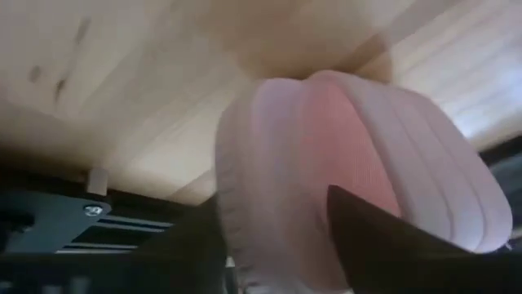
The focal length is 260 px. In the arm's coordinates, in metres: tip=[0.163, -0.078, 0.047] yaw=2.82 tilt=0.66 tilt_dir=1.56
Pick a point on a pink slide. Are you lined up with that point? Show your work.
Pink slide: pixel (334, 129)
Where the gripper would land if lowered vertically: (255, 99)
Error right in the picture: about 0.025 m
Error up in the picture: about 0.017 m, after correcting for the viewing angle (in raw pixels, the point is below the landing spot)
Picture right, in the arm's axes = (cos(yaw), sin(yaw)) = (cos(2.82), sin(2.82)) = (-0.949, 0.316)
Picture up, in the arm's axes = (-sin(yaw), cos(yaw)) = (-0.316, -0.949)
Move = error right * picture right + error up * picture up = 0.025 * (-0.949, 0.316) + 0.017 * (-0.316, -0.949) = (-0.029, -0.008) m
Target = tip + move = (0.163, -0.078) + (-0.029, -0.008) = (0.134, -0.086) m
Distance to move = sqrt((-0.029)^2 + (-0.008)^2) = 0.030 m
Lined up (within 0.02 m)? 0.030 >= 0.02, so no
